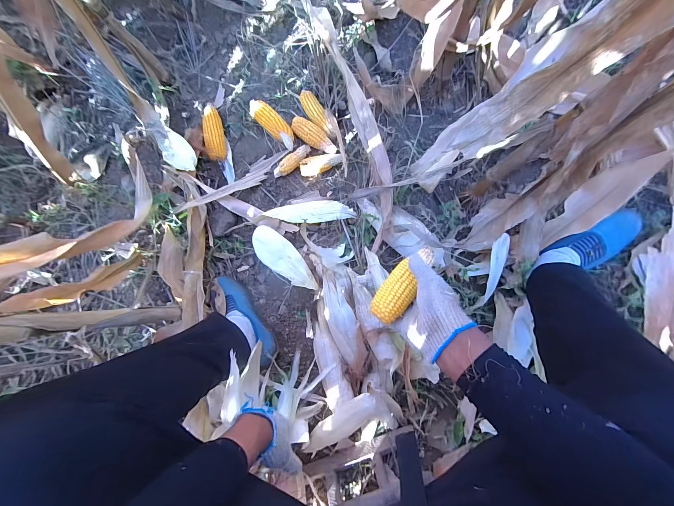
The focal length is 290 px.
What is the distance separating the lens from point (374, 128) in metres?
0.602

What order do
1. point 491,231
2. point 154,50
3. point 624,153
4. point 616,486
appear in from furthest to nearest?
1. point 154,50
2. point 624,153
3. point 491,231
4. point 616,486

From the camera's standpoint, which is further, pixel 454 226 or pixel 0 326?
pixel 454 226

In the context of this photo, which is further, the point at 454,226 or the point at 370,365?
the point at 454,226

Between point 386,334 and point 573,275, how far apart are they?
13.76 inches

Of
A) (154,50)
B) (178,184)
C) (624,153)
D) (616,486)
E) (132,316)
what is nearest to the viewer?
(616,486)

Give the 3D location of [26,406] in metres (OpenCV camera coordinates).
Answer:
(-0.288, 0.142, 0.268)

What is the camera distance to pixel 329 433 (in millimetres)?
563

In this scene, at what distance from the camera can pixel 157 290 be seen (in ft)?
2.495

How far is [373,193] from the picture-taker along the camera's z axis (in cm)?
59.3

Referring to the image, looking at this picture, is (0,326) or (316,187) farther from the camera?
(316,187)

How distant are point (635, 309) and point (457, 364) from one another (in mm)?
529

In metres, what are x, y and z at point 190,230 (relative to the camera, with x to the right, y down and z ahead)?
(-0.364, -0.055, 0.719)

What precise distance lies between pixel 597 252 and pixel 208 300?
2.808ft

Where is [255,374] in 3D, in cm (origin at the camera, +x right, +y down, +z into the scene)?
(-16.0, 23.7, 56.3)

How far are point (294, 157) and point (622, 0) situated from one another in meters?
0.587

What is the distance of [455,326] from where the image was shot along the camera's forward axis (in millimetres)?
321

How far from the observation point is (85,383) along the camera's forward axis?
0.315 metres

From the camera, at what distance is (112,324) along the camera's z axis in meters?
0.462

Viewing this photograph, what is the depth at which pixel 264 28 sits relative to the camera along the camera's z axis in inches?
33.43

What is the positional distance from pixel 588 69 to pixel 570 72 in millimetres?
23

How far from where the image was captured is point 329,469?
595 millimetres

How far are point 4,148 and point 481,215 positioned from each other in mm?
1494
